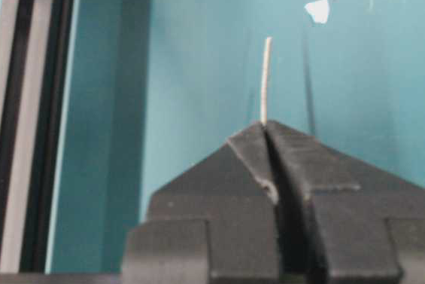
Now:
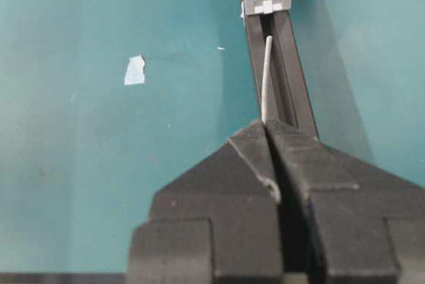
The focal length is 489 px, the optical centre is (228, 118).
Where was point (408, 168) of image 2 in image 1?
[177, 173]
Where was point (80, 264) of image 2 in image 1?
out of view
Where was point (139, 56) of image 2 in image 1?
out of view
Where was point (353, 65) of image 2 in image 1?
[161, 35]
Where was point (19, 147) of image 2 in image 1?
out of view
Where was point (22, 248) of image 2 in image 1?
out of view
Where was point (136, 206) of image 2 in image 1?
out of view
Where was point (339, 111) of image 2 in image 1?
[127, 92]
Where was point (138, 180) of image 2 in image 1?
out of view
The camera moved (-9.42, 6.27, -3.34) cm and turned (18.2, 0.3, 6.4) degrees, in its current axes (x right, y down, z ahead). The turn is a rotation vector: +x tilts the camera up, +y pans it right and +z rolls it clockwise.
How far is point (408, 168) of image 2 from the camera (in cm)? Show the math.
Same point in image 1: (177, 173)
Lens distortion: small
With the camera's turn undone = (177, 173) rotated by (-18.2, -0.3, -6.4) degrees = (186, 348)
Shift in x = 186 - 408 = -222 px
Pixels from centre = 186 - 228 = -42 px
Depth = (focal length · move right - pixels from centre · move ahead) / shift = (489 · (-9.42) - (-42) · (-3.34)) / (-222) = (-4606.38 - 140.28) / (-222) = -4746.66 / (-222) = 21.4 cm
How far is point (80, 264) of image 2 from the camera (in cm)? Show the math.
Same point in image 1: out of view, so can't triangulate
Depth by eye ≈ 20.2 cm
